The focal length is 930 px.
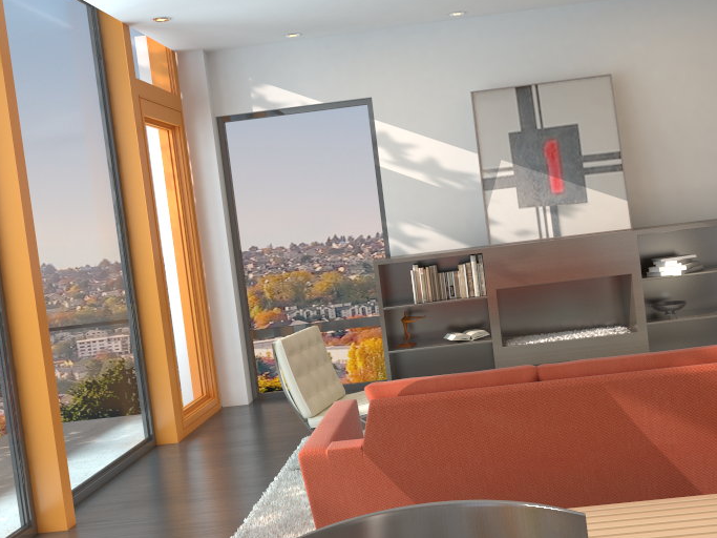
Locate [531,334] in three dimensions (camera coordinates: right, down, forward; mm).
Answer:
(1413, 535, 7518)

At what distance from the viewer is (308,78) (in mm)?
8280

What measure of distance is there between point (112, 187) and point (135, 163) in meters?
0.25

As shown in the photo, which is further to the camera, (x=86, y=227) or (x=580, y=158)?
(x=580, y=158)

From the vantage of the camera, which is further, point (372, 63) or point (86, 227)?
point (372, 63)

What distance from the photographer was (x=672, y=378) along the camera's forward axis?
10.9 ft

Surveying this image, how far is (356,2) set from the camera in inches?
280

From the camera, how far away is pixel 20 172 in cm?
511

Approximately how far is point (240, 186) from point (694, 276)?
13.4 feet

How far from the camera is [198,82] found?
27.1 feet

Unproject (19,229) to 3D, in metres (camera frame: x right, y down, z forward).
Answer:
(-1.81, -0.21, 5.10)

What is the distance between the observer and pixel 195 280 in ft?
26.9

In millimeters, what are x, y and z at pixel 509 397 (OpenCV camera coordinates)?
(556, 473, 3391)

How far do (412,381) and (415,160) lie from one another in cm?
490

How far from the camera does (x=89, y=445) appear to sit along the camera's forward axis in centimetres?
603

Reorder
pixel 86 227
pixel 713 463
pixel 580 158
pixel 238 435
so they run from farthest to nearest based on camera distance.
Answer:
pixel 580 158 > pixel 238 435 > pixel 86 227 > pixel 713 463

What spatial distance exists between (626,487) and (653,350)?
15.5 ft

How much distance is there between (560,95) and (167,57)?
3383 mm

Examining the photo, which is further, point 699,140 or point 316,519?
point 699,140

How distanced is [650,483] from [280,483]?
2536 mm

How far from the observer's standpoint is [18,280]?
511cm

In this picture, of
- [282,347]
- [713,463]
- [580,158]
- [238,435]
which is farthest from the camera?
[580,158]

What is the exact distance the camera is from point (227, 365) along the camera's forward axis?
8376 mm
